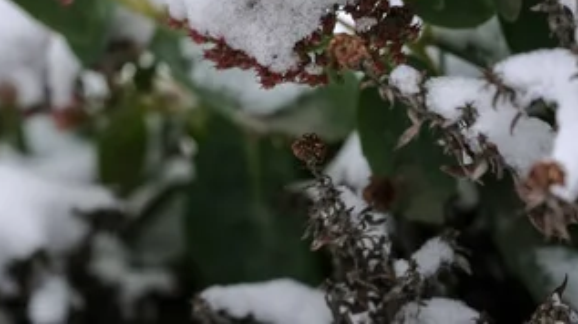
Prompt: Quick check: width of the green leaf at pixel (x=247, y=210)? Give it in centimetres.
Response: 3.1

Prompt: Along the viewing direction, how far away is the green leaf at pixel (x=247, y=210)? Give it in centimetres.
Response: 60.1

